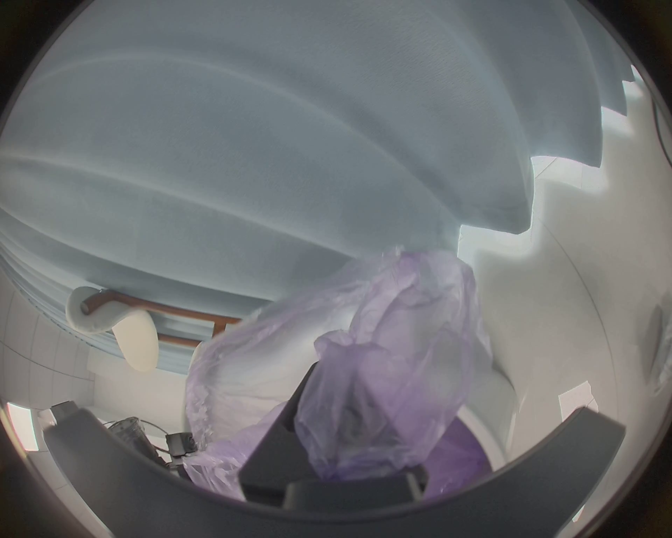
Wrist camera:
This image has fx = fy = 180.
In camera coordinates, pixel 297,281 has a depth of 342 mm.
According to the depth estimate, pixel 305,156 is 143 mm from the camera.
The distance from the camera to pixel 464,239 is 320 mm.
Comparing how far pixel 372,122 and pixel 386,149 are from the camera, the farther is pixel 386,149.
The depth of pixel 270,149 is 129 mm.
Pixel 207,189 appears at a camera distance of 110 mm.
